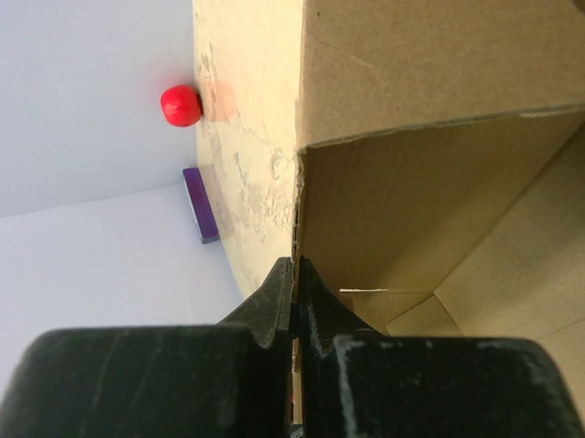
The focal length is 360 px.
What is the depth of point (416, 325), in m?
0.249
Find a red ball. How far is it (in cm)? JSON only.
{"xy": [179, 100], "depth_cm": 65.5}
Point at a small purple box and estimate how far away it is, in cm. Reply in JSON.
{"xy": [192, 177], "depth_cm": 89.3}
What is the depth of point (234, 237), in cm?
72.4
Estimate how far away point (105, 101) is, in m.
0.661
